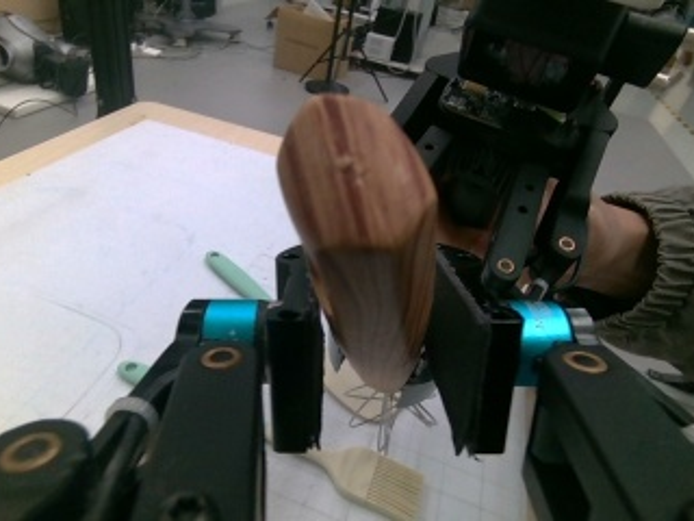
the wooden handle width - 1.8 cm.
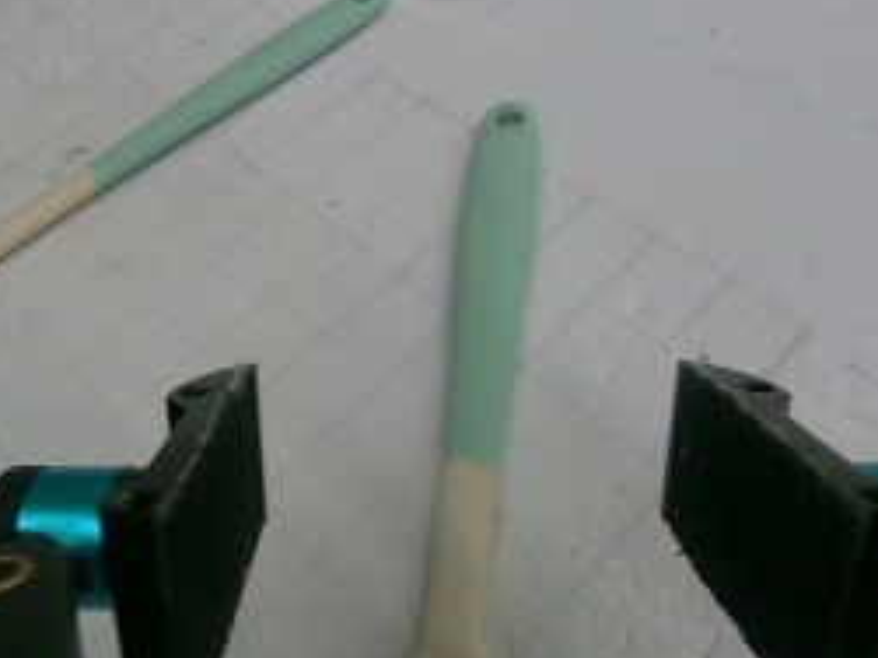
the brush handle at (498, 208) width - 1.3 cm.
